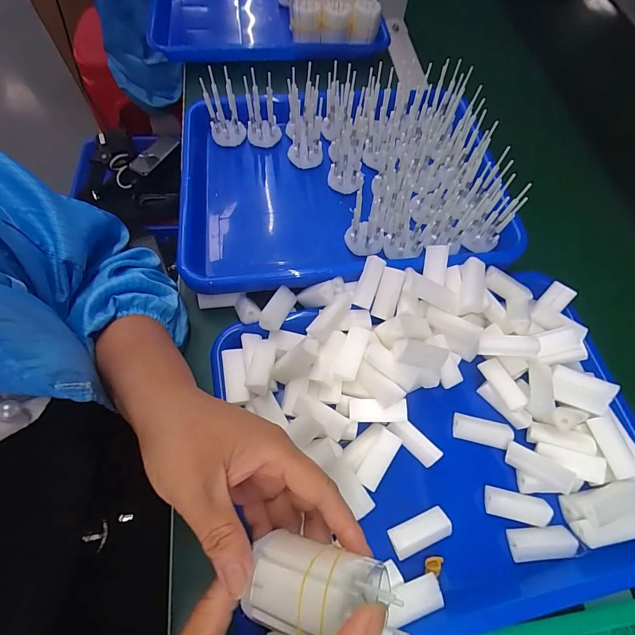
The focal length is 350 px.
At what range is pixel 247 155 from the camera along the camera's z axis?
1.342 ft

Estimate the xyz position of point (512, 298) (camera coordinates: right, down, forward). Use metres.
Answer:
(0.180, -0.018, 0.325)

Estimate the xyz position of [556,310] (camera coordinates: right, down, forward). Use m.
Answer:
(0.217, -0.006, 0.321)

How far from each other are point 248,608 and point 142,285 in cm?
23.4

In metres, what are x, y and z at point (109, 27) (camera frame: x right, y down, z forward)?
(-0.474, -0.662, 0.807)

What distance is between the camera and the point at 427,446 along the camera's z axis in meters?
0.286

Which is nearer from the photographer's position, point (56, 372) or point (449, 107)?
point (56, 372)

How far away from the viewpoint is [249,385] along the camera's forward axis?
0.270 meters

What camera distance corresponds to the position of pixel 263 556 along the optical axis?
0.173 metres

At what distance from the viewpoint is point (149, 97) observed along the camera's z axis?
2.997 feet

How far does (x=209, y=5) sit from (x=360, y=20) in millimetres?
275

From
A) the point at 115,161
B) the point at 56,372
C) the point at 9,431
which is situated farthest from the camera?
the point at 115,161

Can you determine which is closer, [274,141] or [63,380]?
[63,380]

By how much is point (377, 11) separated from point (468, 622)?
0.661 meters

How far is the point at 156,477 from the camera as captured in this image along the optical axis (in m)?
0.179

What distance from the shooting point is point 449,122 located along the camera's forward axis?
1.318ft

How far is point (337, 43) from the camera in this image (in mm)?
479

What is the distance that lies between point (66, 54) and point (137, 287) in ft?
4.080

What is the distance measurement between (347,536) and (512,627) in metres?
0.158

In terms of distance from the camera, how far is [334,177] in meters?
0.382

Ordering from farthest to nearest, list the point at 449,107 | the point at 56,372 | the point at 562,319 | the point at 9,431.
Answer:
the point at 449,107
the point at 562,319
the point at 56,372
the point at 9,431

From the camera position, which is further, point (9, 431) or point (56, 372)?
point (56, 372)

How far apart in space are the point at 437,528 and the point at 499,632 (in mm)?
65
